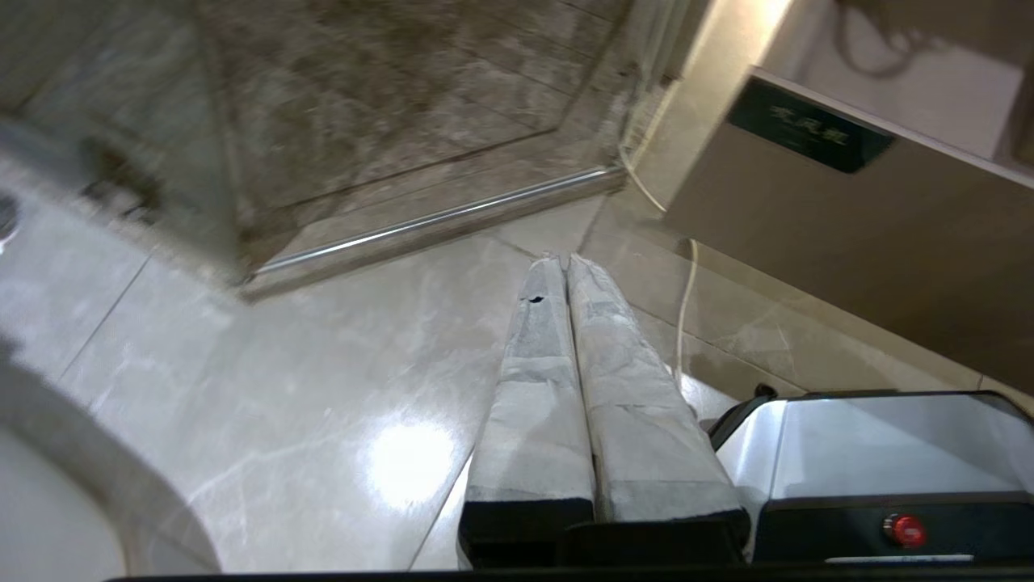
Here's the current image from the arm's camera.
The distance from the dark label located at (808,135) to the floor tiles located at (282,363) is 71.2 cm.
When the floor tiles located at (282,363) and the dark label located at (808,135) are compared by distance to the camera, the closer is the dark label.
The maximum extent of the dark label located at (808,135) is roughly 9.7 cm.
